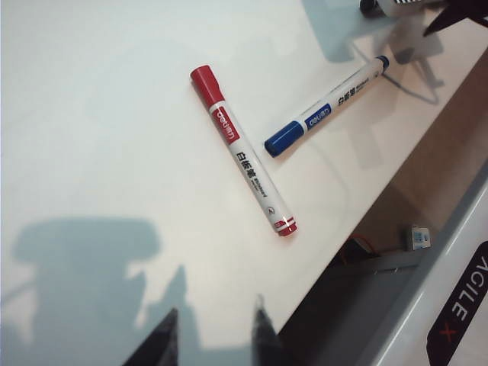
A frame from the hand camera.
To nudge the blue marker seen at 329,107 with the gripper, which way should the gripper head, right or left, from the camera's view?
Answer:
right
If a bug swapped left and right in a detector, which object would it wrongly call the left one, the blue marker seen at 329,107 or the red marker seen at 244,169?
Answer:
the blue marker
